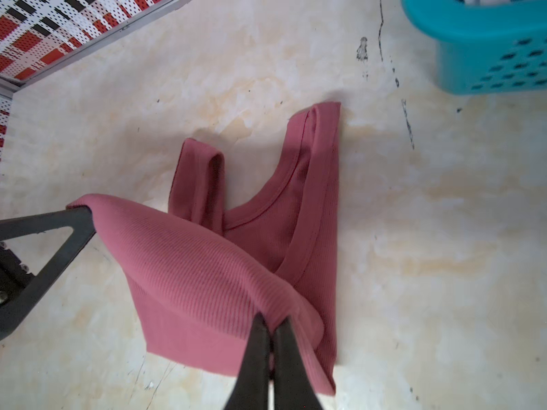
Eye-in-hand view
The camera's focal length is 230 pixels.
Input: Which one's further back, pixel [64, 329] or pixel [369, 214]?
Output: pixel [64, 329]
Input: What depth would a depth sensor at the camera report for pixel [518, 274]? Give it in inches.
Output: 6
Input: How far is pixel [373, 75] from where the picture was taken? Give it in inches.
Output: 8
Input: Measure how much further back pixel [70, 389] is relative to pixel [391, 142]. Give it in inches.
Output: 4
Input: From this vantage point, how far off is pixel [526, 121]? Give it in inches.
Output: 7
